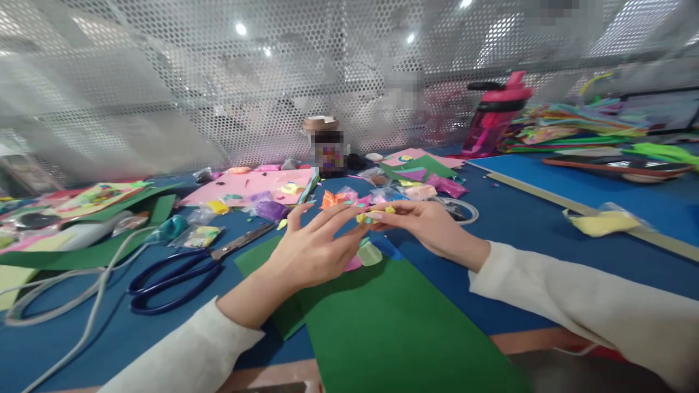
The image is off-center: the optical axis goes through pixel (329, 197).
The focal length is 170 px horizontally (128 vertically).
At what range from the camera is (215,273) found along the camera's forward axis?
24.3cm

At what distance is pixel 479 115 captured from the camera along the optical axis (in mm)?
488

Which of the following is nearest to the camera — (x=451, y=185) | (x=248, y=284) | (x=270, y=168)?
(x=248, y=284)

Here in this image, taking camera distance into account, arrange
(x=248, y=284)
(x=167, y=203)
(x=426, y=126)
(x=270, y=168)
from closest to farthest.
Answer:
(x=248, y=284) → (x=167, y=203) → (x=270, y=168) → (x=426, y=126)

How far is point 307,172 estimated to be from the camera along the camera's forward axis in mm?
501

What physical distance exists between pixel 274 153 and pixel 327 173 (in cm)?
24.4

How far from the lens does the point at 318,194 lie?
40.5cm

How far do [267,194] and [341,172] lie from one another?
0.203m

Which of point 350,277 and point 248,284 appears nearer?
point 248,284

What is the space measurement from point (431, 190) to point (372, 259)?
217mm

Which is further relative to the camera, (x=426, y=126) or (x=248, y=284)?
(x=426, y=126)

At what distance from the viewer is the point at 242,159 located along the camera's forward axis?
1.986 ft

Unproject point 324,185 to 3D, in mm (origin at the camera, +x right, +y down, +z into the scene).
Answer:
(-13, -42, 444)

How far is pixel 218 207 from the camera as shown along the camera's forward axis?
37.8 centimetres

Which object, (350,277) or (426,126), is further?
(426,126)

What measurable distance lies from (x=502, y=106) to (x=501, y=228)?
1.372 feet

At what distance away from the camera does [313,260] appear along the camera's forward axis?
0.168m

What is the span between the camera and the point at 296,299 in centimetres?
19.7

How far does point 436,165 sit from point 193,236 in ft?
1.828

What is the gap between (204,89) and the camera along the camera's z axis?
1.420 ft

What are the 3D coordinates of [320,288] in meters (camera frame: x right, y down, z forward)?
(-0.012, 0.141, 0.206)

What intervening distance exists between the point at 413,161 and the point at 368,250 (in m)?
0.365

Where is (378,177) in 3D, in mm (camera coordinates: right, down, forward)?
(121, -68, 427)
